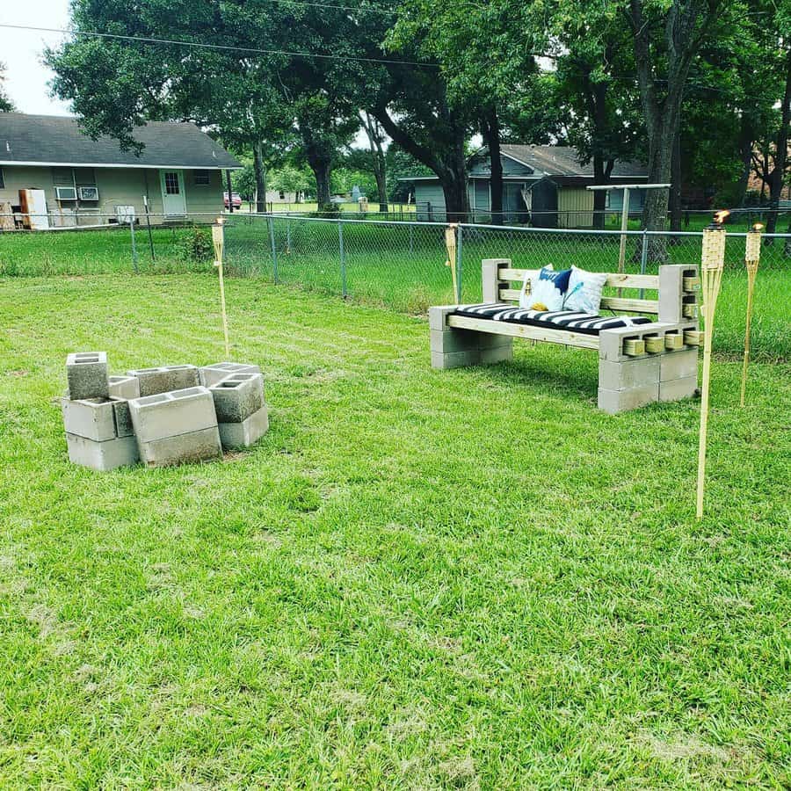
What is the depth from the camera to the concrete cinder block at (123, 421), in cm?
455.5
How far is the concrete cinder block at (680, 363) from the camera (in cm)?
573.4
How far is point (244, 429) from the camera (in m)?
4.89
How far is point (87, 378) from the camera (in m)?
4.60
